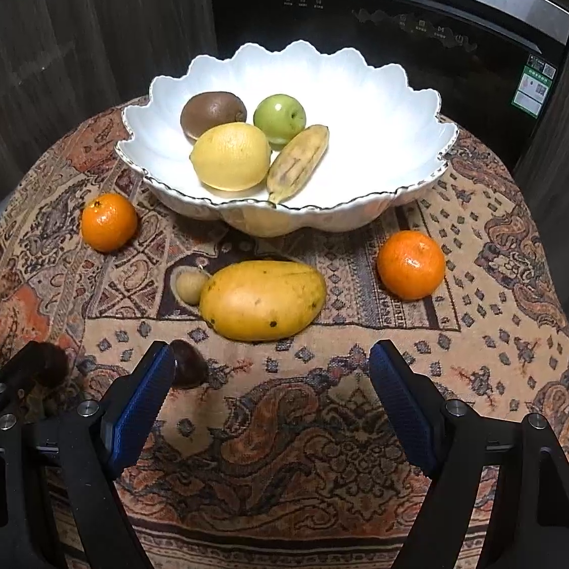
Of the mango and the bowl, which lies nearer to the camera?
Answer:
The mango
Estimate the mango's real width, not how big it looks in the image.
Answer:
1.8 inches
Actual length of the mango, please.
Answer:
2.9 inches
